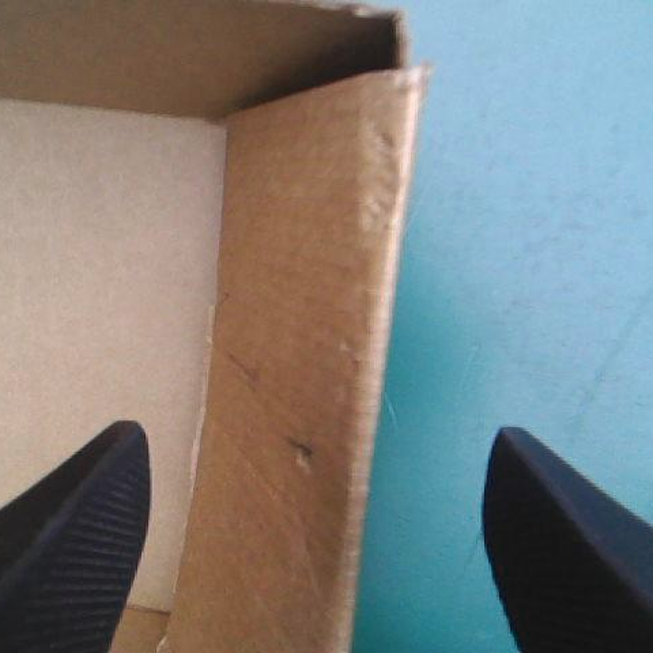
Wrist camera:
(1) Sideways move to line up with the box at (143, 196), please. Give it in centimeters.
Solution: 6.0 cm to the left
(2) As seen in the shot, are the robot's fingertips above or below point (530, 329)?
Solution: below
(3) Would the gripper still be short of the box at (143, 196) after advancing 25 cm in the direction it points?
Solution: no
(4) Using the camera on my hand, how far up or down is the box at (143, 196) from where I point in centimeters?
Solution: 2.2 cm up
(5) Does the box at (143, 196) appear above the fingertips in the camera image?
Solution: yes
